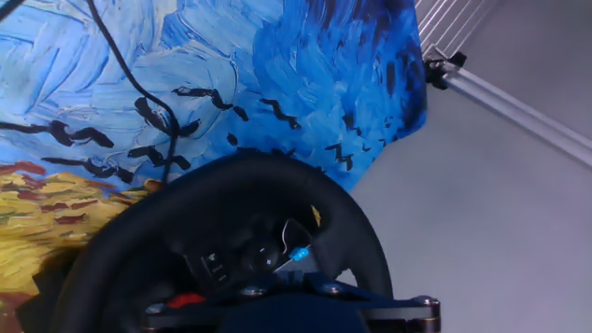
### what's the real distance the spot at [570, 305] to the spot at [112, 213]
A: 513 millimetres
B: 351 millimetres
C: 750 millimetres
C

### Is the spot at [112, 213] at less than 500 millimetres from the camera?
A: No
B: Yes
B

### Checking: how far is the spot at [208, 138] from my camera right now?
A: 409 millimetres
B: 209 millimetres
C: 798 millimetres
A

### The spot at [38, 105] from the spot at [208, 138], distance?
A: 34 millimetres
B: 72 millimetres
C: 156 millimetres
C

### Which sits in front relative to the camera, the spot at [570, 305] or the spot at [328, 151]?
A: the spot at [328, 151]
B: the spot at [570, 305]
A

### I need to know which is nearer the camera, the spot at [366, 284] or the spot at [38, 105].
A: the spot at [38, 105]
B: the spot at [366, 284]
A

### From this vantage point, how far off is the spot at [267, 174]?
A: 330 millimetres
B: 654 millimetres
A

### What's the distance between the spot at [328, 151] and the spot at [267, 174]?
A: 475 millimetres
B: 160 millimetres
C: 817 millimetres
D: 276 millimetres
D

